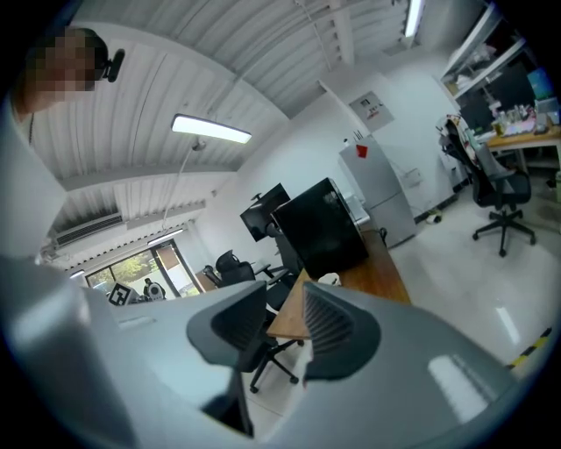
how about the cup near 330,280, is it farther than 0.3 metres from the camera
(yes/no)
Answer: Yes.
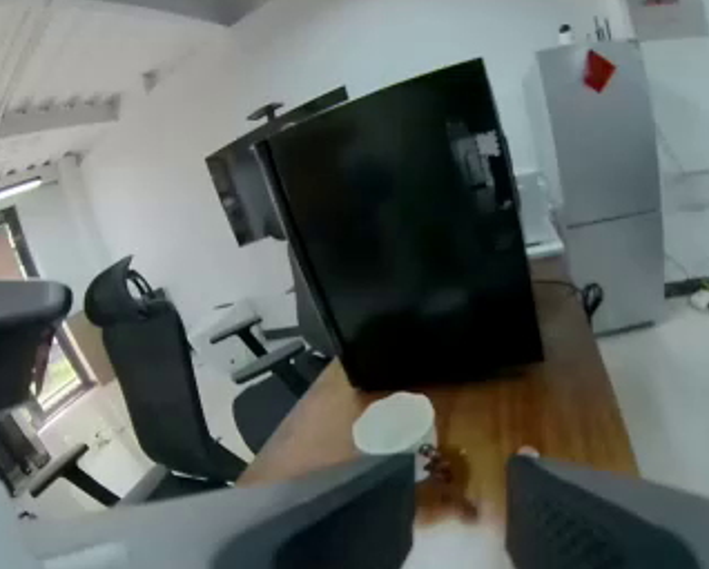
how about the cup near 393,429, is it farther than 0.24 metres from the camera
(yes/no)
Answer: Yes.
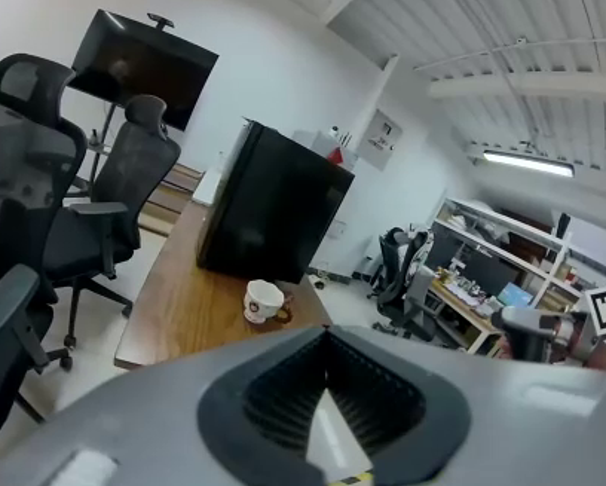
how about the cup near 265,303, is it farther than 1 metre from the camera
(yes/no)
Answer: No.
